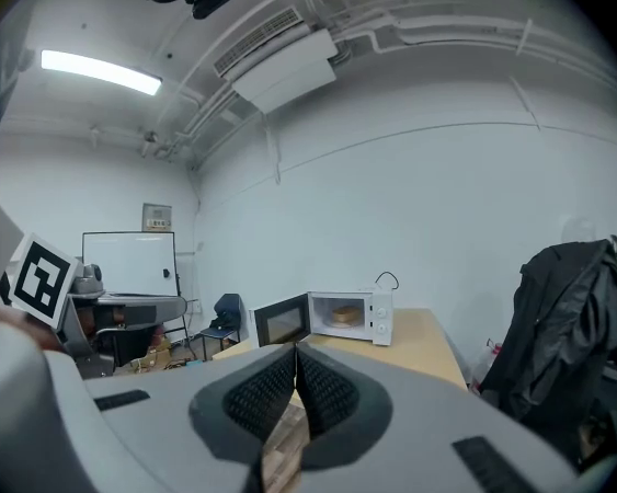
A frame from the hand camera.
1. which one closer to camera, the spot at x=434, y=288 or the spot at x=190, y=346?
the spot at x=434, y=288
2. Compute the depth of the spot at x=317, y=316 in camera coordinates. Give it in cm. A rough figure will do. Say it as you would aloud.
eighty-seven centimetres
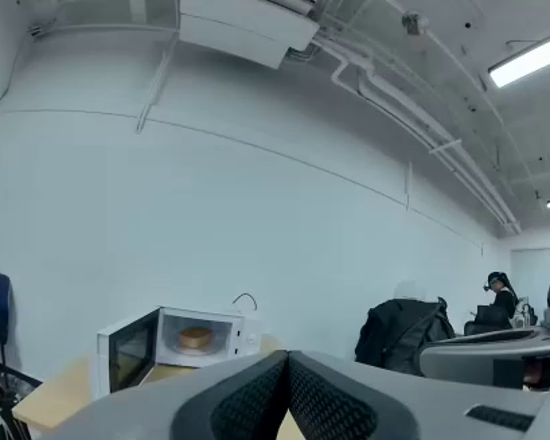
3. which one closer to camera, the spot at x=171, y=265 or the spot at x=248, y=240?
the spot at x=171, y=265
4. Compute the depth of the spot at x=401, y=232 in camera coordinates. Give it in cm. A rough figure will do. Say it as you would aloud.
one hundred ninety-three centimetres
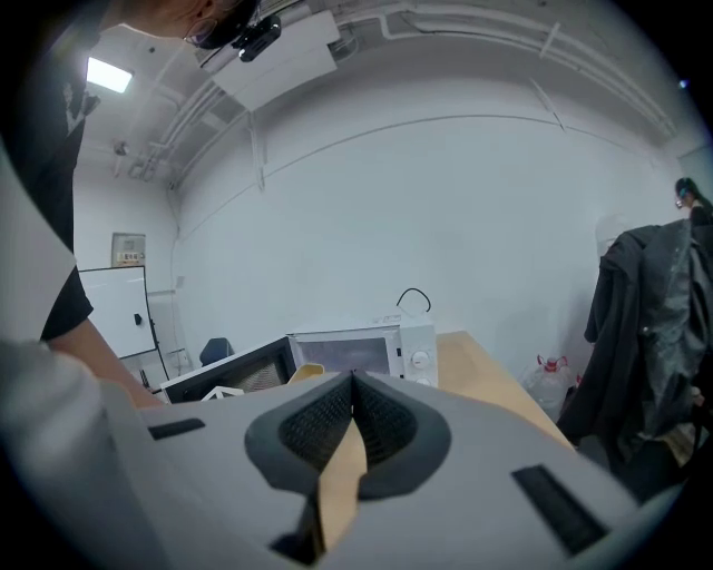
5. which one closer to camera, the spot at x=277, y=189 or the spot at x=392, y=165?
the spot at x=392, y=165
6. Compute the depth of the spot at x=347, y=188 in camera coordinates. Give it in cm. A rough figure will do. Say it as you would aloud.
ninety-six centimetres
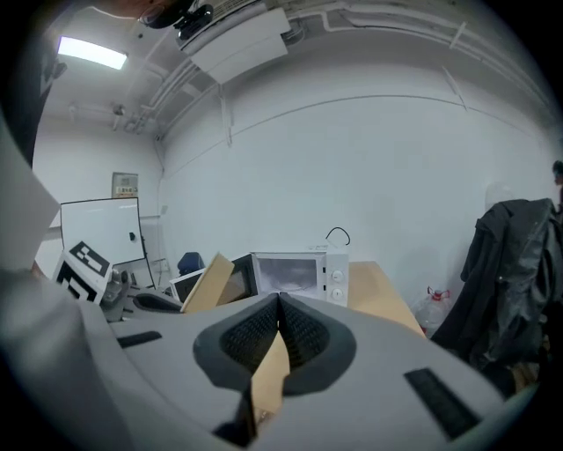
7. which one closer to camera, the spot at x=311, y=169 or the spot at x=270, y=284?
the spot at x=270, y=284
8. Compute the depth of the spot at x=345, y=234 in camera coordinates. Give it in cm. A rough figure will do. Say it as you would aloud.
ninety-four centimetres
